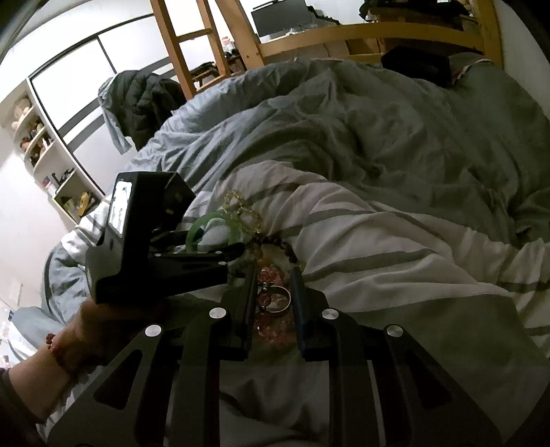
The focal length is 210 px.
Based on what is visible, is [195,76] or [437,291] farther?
[195,76]

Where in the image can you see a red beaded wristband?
(57,347)

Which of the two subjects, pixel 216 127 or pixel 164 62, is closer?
pixel 216 127

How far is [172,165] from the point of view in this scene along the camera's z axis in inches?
15.12

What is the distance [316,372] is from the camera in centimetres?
13.1

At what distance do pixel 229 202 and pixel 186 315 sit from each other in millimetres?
153

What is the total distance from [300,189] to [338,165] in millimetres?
87

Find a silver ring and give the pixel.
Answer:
[275,299]

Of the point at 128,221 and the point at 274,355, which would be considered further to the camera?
the point at 274,355

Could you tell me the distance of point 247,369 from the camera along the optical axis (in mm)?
154

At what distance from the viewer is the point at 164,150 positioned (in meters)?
0.515

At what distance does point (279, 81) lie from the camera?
1.417 feet

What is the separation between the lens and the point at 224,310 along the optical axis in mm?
79

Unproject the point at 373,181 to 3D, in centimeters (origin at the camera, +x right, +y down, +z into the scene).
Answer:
(11.7, -5.0, 23.2)

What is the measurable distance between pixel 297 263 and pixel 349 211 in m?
0.072

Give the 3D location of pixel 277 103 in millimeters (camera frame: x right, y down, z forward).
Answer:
(6, -264, 418)

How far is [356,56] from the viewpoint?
0.601 meters

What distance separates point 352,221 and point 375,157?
153 mm

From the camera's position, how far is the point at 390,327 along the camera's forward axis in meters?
0.066
